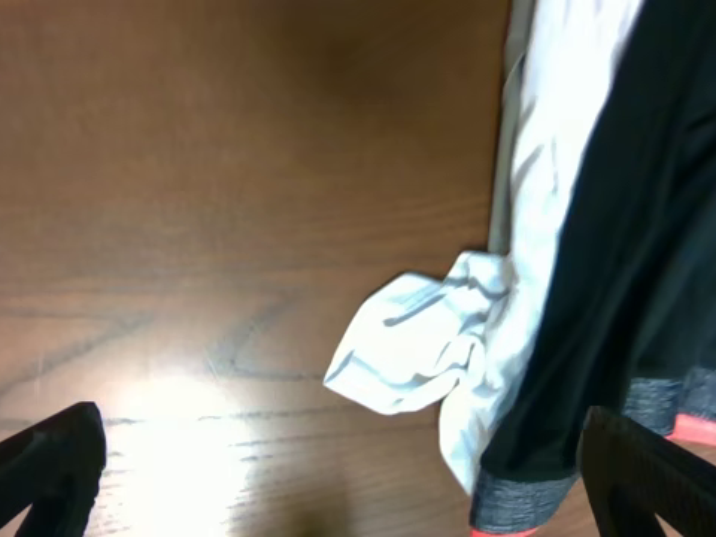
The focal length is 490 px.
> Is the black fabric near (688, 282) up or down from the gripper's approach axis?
down
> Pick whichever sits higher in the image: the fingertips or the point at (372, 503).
the fingertips
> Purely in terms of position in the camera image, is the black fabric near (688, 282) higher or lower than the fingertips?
higher
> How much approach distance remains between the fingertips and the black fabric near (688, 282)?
189 mm
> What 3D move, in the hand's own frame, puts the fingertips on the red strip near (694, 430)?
242 mm to the right, then 168 mm down, then 182 mm forward
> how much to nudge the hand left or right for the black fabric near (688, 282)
209 mm to the right
